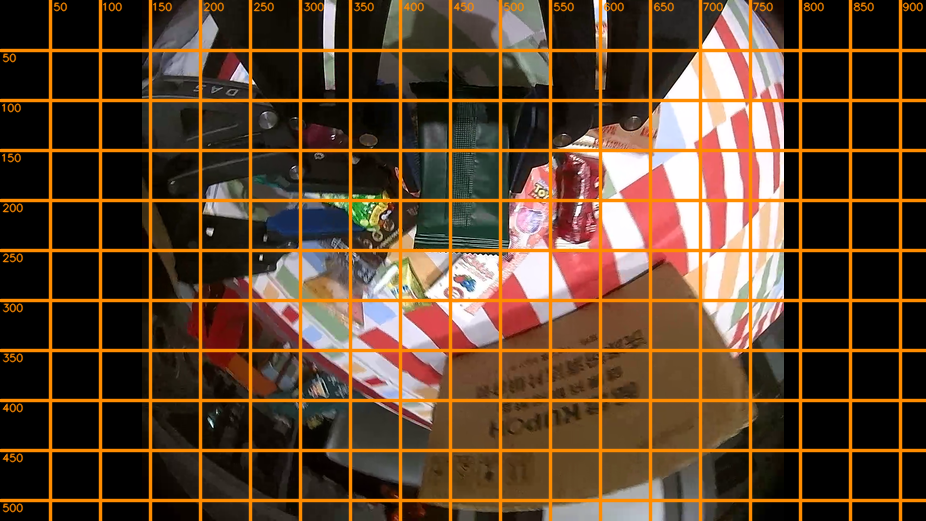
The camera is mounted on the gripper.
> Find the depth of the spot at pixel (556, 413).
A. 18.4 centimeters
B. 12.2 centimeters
B.
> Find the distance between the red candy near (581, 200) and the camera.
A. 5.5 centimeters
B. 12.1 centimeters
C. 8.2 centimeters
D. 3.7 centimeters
B.
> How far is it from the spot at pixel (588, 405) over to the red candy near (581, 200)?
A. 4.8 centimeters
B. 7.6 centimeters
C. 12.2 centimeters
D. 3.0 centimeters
C.
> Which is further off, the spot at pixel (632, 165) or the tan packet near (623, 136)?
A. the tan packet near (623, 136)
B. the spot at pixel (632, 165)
B.
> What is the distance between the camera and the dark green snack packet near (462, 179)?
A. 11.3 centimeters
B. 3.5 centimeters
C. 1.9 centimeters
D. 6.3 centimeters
A.
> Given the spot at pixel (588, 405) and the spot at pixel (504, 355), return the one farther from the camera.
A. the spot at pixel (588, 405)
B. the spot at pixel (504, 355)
B.
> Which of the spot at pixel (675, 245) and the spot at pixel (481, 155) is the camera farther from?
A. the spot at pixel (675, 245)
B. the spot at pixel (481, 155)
A.
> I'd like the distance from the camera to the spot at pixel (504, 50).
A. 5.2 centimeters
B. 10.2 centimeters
B.
